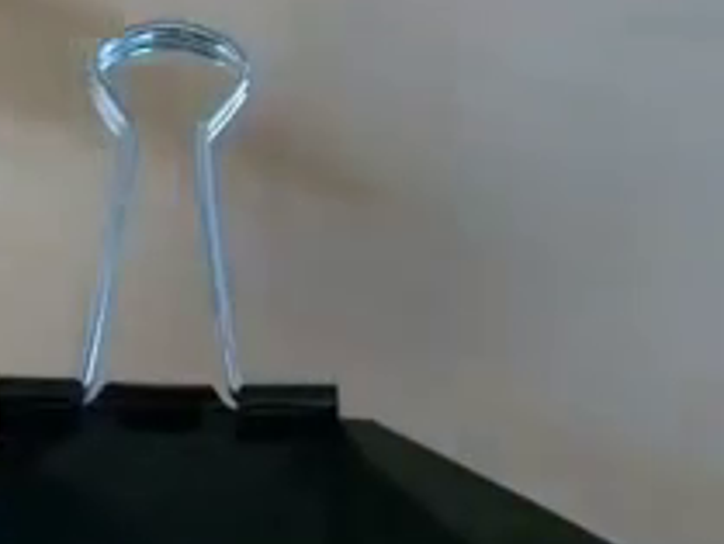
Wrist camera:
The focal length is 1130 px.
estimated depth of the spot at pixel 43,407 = 0.101 meters
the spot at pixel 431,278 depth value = 0.127 meters
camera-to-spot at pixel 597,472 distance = 0.127 meters
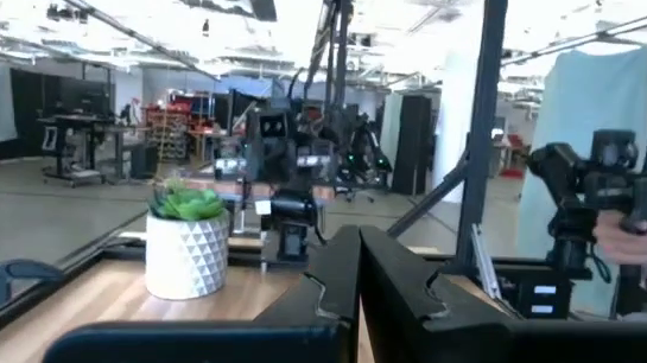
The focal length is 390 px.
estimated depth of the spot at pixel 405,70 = 5.098 meters
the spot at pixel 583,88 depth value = 2.516 meters
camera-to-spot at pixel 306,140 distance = 0.617 meters
